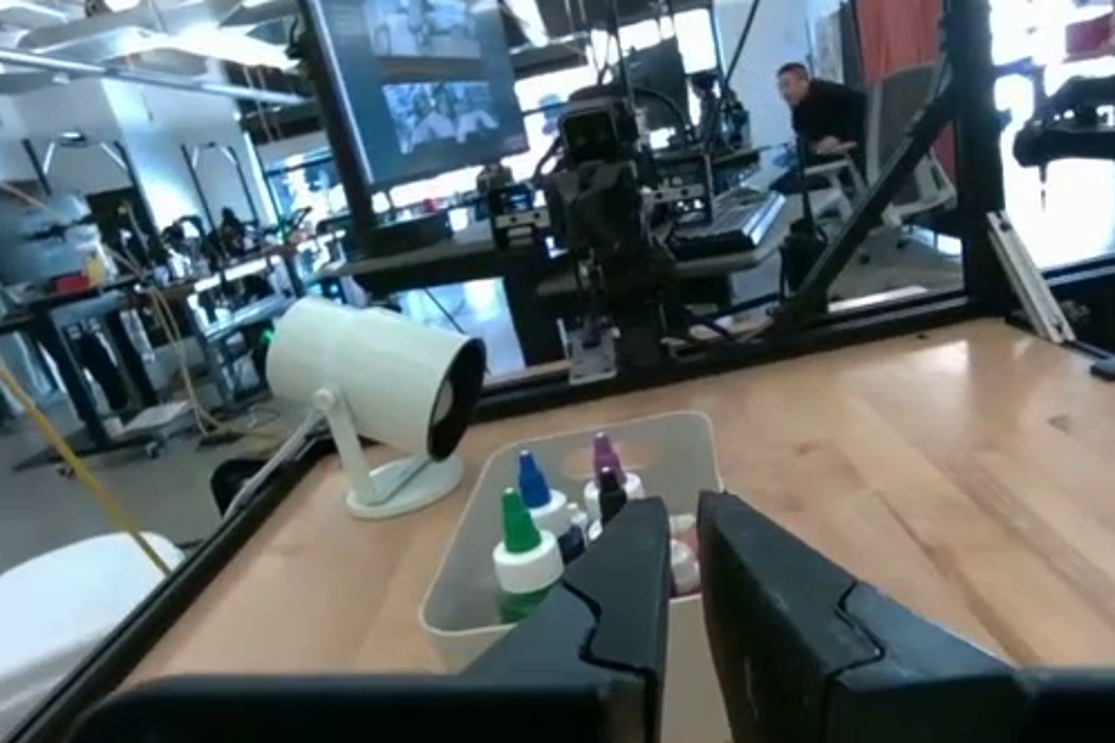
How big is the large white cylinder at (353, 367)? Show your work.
Actual size ≈ 17.1 cm
Edges: (273, 342), (474, 405)
Apparent size = √((474 - 273)² + (405 - 342)²) = 211 px
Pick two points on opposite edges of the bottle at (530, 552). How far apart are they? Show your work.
Actual size ≈ 2.8 cm
Edges: (492, 558), (559, 549)
Apparent size = √((559 - 492)² + (558 - 549)²) = 68 px
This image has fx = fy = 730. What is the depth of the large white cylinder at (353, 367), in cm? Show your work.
Distance = focal length × actual size / apparent size = 730 × 17.1 / 211 = 59.2 cm
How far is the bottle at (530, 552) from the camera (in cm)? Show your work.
Distance = focal length × actual size / apparent size = 730 × 2.8 / 68 = 30.1 cm
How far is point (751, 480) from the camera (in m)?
0.535
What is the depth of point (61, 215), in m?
3.963
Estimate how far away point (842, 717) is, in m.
0.058
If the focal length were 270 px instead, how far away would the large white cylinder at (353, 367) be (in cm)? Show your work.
Distance = focal length × actual size / apparent size = 270 × 17.1 / 211 = 21.9 cm
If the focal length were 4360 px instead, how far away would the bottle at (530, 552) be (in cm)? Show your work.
Distance = focal length × actual size / apparent size = 4360 × 2.8 / 68 = 179.5 cm
